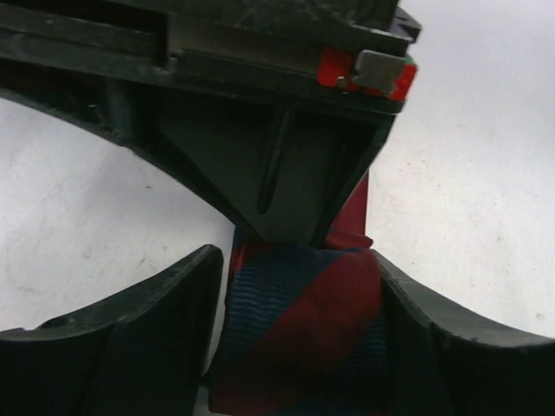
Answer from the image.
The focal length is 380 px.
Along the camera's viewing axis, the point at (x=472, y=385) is 5.0 centimetres out.
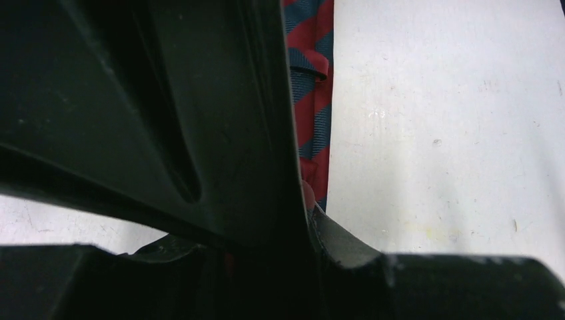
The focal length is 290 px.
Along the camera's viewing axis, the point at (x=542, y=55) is 18.3 centimetres out.
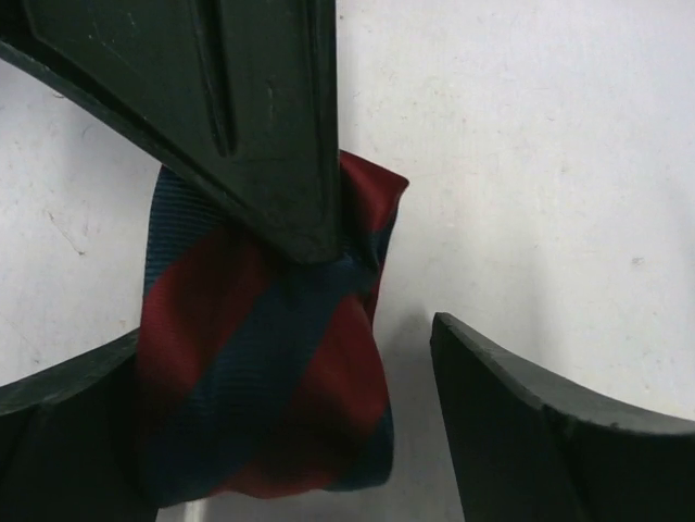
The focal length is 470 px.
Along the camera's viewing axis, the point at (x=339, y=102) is 18.4 centimetres out.
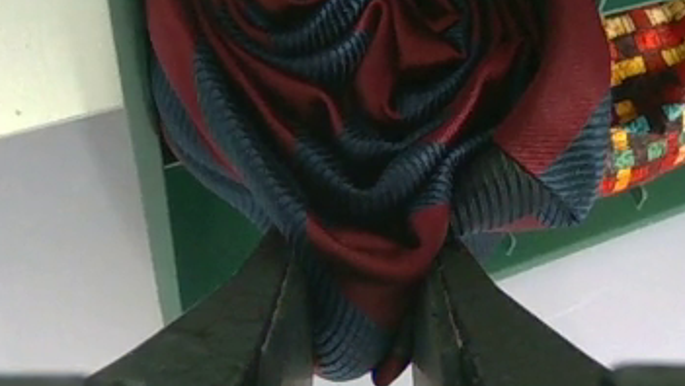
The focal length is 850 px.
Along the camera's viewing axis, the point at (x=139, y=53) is 13.8 centimetres out.
